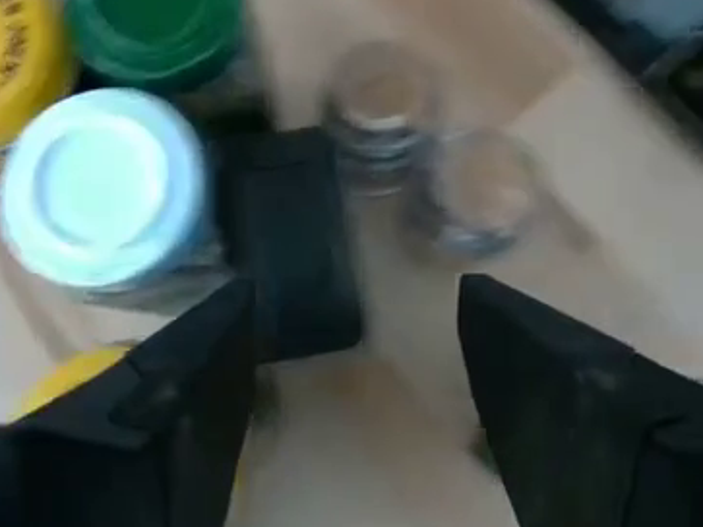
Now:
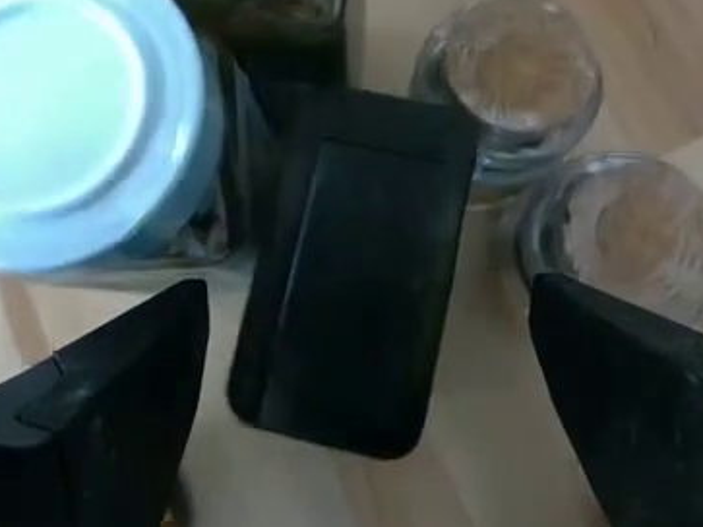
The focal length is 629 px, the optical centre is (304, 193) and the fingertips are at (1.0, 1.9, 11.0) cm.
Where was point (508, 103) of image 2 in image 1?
[380, 115]
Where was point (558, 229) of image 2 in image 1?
[430, 188]
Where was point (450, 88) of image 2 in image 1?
[339, 114]
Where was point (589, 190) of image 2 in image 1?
[444, 158]
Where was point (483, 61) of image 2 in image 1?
[359, 91]
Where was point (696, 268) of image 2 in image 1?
[519, 188]
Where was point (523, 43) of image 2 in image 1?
[381, 74]
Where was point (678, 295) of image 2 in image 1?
[511, 207]
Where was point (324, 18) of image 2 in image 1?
[251, 90]
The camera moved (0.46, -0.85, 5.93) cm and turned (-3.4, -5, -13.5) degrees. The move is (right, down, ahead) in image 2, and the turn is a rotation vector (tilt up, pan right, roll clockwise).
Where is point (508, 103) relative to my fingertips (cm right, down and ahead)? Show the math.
Match in image 1: (380, 115)
Lens distortion: small
Corrected for the turn = (380, 115) rotated by (3.4, 5, 13.5) degrees = (458, 103)
Disparity in x = 458 − 508 = -50 px
Pixels from centre = 458 − 304 = 154 px
Depth = (focal length × move right − pixels from centre × move ahead) ÷ disparity = (629 × 0.46 − 154 × 5.93) ÷ (-50) = (289.34 − 913.22) ÷ (-50) = -623.88 ÷ (-50) = 12.5 cm
Right of the camera = (x − centre x) × depth ÷ focal length = (508 − 304) × 12.5 ÷ 629 = 4.1 cm
Down from the camera = (y − centre y) × depth ÷ focal length = (103 − 193) × 12.5 ÷ 629 = -1.8 cm
Offset = (right, down, depth) − fingertips = (4.1, -1.8, 12.5) − (1.0, 1.9, 11.0) = (3.1, -3.7, 1.5) cm
Between the fingers? no
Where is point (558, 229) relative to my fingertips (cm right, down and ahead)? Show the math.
Match in image 1: (430, 188)
Lens distortion: small
Corrected for the turn = (430, 188) rotated by (3.4, 5, 13.5) degrees = (490, 187)
Disparity in x = 490 − 558 = -68 px
Pixels from centre = 490 − 304 = 186 px
Depth = (focal length × move right − pixels from centre × move ahead) ÷ disparity = (629 × 0.46 − 186 × 5.93) ÷ (-68) = (289.34 − 1102.98) ÷ (-68) = -813.64 ÷ (-68) = 12.0 cm
Right of the camera = (x − centre x) × depth ÷ focal length = (558 − 304) × 12.0 ÷ 629 = 4.8 cm
Down from the camera = (y − centre y) × depth ÷ focal length = (229 − 193) × 12.0 ÷ 629 = 0.7 cm
Offset = (right, down, depth) − fingertips = (4.8, 0.7, 12.0) − (1.0, 1.9, 11.0) = (3.8, -1.2, 1.0) cm
Between the fingers? maybe
